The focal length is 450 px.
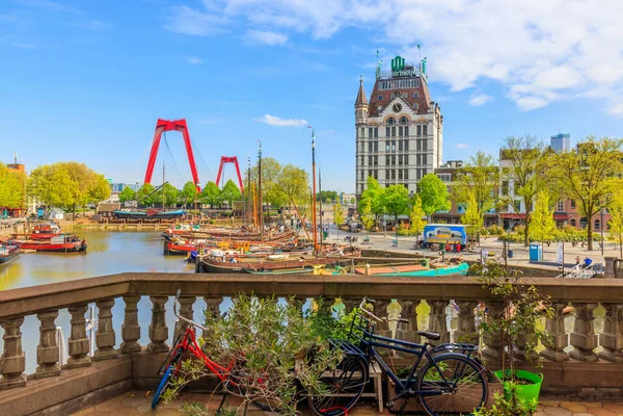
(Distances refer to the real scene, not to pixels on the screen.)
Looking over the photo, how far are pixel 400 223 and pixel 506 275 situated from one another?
71.5 meters

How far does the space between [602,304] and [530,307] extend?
0.89 metres

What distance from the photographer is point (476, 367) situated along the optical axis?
3820 millimetres

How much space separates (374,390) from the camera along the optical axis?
157 inches

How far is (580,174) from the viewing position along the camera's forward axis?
40.7m

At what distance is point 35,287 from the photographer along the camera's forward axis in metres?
3.92

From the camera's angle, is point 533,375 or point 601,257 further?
point 601,257

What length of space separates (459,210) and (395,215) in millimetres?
10374

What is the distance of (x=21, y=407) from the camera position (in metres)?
3.63

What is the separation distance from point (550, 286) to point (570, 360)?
2.59 ft

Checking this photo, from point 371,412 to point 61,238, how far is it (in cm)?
5427

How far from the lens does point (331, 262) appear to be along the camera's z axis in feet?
115

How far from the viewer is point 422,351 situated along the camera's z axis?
151 inches

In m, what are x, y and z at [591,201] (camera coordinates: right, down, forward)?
(24.54, -0.59, 39.06)

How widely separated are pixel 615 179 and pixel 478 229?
40.2ft

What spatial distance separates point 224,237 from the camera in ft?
188

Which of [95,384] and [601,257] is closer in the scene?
[95,384]

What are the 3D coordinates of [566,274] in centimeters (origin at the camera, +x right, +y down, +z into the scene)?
(1472, 381, 2572)

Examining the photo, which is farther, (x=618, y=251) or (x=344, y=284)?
(x=618, y=251)

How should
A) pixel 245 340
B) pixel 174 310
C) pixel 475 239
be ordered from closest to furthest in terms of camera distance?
pixel 245 340 < pixel 174 310 < pixel 475 239

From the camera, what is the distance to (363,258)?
1444 inches

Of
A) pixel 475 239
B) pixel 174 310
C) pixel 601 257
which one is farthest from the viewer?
pixel 475 239

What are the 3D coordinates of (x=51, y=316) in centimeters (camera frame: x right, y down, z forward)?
(-231, 96, 396)
